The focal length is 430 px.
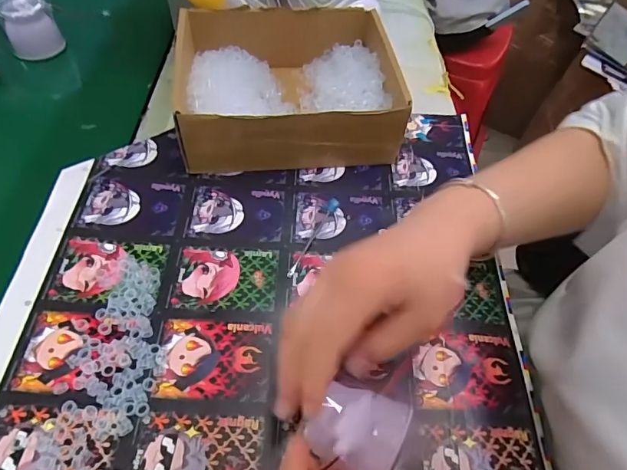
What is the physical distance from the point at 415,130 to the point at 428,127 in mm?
15

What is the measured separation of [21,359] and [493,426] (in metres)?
0.328

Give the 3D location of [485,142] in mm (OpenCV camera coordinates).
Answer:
(612, -332, 1541)

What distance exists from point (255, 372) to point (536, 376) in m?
0.199

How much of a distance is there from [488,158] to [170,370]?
1506mm

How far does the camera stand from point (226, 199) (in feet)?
1.295

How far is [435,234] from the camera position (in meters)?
0.254

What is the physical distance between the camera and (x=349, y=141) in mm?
397

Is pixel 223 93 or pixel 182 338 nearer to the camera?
pixel 182 338

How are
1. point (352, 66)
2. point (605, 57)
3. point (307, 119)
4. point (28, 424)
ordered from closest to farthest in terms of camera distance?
point (28, 424) → point (307, 119) → point (352, 66) → point (605, 57)

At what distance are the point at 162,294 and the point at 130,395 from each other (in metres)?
0.078

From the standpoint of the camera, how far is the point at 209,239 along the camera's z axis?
0.370 metres

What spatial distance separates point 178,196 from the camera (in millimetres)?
393

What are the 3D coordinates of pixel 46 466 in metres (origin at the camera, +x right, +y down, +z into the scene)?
(-0.164, 0.142, 0.264)

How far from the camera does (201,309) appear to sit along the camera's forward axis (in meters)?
0.333

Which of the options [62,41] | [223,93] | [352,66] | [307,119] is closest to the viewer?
[307,119]

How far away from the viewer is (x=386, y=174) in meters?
0.426

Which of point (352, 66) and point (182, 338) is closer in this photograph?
point (182, 338)

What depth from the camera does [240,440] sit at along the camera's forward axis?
0.927 ft

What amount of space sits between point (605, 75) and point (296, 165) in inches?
33.93

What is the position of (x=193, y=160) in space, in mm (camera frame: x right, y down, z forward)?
(-110, -68, 394)

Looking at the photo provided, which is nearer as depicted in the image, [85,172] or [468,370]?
[468,370]

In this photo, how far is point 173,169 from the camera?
40.8 cm
